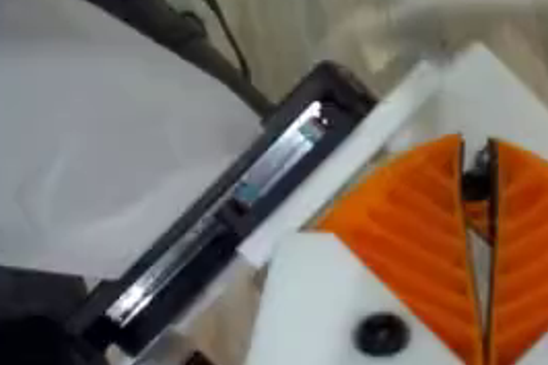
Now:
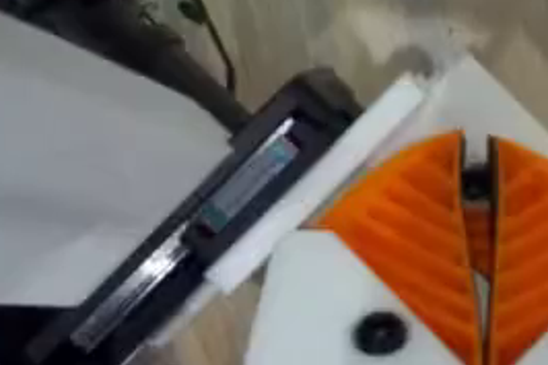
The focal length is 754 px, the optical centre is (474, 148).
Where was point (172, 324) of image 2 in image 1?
[197, 306]
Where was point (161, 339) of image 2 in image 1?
[184, 322]
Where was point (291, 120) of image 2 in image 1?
[317, 104]
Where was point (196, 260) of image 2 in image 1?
[227, 238]
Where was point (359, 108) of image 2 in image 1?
[375, 99]
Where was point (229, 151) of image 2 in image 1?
[261, 132]
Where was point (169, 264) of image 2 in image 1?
[202, 242]
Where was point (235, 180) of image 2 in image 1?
[263, 163]
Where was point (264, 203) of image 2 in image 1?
[290, 182]
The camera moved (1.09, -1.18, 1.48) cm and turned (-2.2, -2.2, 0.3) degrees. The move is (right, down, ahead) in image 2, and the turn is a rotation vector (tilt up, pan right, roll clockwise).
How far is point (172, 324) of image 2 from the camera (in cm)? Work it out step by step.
In image 1: (197, 306)
Lens distortion: small
Corrected for the turn = (197, 306) rotated by (2.2, 2.2, -0.3) degrees = (232, 275)
Shift in x = 232 − 172 = 60 px
Pixels from centre = 232 − 474 = -242 px
Depth = (focal length × move right − pixels from centre × move ahead) ÷ shift = (754 × 1.09 − (-242) × 1.48) ÷ 60 = (821.86 − (-358.16)) ÷ 60 = 1180.02 ÷ 60 = 19.7 cm
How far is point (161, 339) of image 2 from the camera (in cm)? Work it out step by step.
In image 1: (184, 322)
Lens distortion: small
Corrected for the turn = (184, 322) rotated by (2.2, 2.2, -0.3) degrees = (220, 291)
Shift in x = 220 − 161 = 59 px
Pixels from centre = 220 − 474 = -254 px
Depth = (focal length × move right − pixels from centre × move ahead) ÷ shift = (754 × 1.09 − (-254) × 1.48) ÷ 59 = (821.86 − (-375.92)) ÷ 59 = 1197.78 ÷ 59 = 20.3 cm
